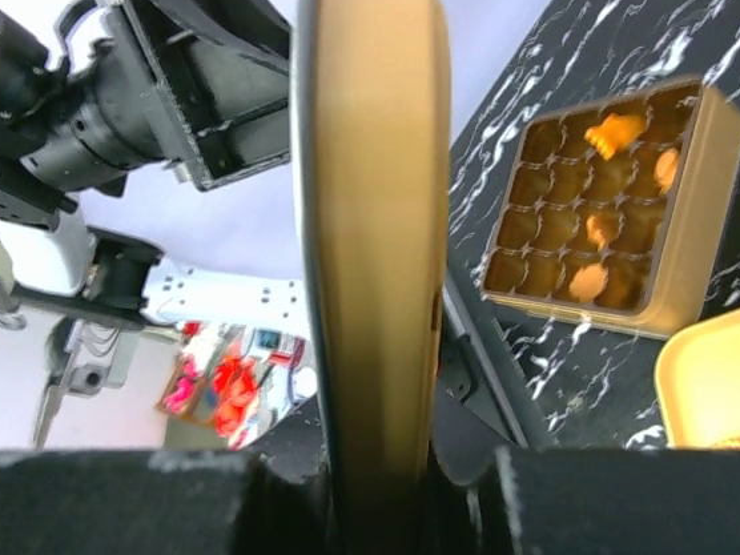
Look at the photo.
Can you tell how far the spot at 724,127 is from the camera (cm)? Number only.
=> 35.6
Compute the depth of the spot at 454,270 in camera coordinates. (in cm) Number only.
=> 64.2
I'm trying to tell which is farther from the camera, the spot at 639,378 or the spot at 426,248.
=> spot at 639,378
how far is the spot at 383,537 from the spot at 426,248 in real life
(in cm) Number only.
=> 4.9
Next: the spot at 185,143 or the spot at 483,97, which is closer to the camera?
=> spot at 185,143
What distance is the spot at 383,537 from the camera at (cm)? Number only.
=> 8.2
